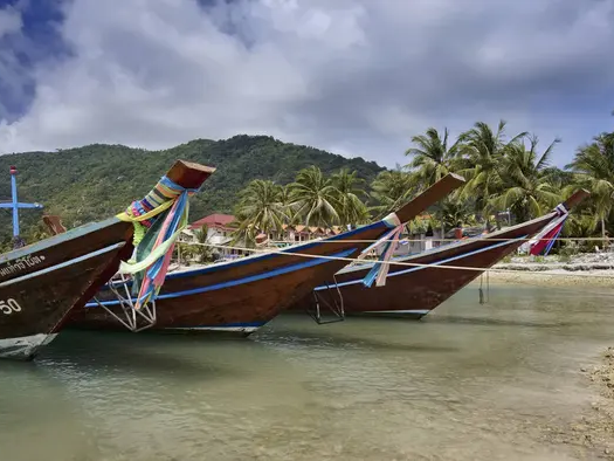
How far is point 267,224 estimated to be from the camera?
1461 inches

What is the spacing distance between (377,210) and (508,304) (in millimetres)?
24861

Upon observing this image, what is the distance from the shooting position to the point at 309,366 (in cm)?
866

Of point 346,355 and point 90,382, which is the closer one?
point 90,382

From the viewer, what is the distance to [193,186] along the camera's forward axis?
7.25 meters

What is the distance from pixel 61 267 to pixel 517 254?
3166 cm

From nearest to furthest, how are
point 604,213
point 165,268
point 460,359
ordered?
point 165,268
point 460,359
point 604,213

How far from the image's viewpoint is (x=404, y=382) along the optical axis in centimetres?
765

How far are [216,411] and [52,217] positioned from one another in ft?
25.6

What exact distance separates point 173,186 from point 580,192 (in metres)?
10.2

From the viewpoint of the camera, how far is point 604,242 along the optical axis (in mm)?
35010

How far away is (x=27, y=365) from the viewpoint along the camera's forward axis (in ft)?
28.1

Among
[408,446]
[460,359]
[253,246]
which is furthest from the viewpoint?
[253,246]

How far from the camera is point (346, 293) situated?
1342 centimetres

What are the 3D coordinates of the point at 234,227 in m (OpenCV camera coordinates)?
(-6.60, -0.26, 48.12)

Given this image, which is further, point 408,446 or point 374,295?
point 374,295

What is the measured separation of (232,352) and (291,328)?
10.9 ft

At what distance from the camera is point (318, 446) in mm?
5211

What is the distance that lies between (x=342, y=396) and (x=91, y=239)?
4.08 m

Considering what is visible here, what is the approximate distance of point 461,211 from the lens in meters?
41.5

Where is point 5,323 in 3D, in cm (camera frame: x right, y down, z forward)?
(-464, 143, 808)

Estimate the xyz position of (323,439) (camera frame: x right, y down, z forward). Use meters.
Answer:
(0.17, 2.12, 5.41)

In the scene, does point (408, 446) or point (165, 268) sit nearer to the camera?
point (408, 446)
